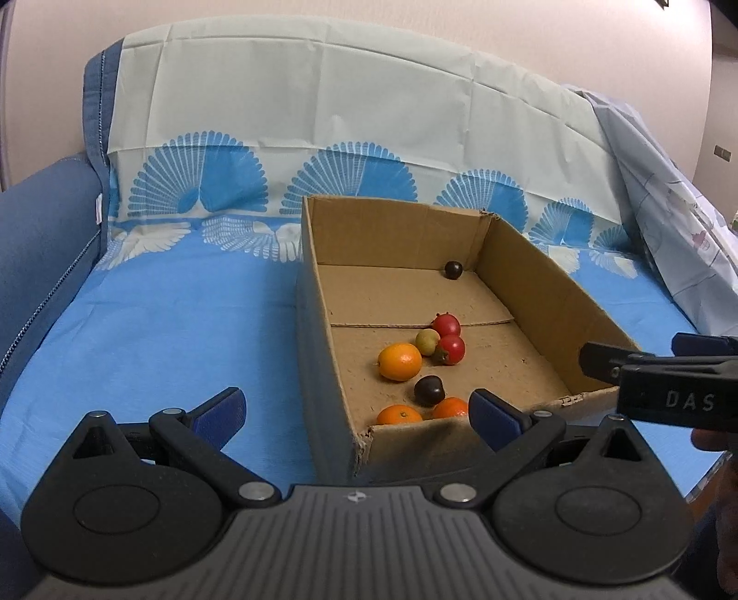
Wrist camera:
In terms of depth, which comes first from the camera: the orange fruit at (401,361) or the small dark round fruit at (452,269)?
the orange fruit
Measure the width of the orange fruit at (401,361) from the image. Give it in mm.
Looks like 42 mm.
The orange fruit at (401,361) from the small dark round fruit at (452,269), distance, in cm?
My estimate is 23.6 cm.
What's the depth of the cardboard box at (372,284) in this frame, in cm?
Roughly 46.6 cm.
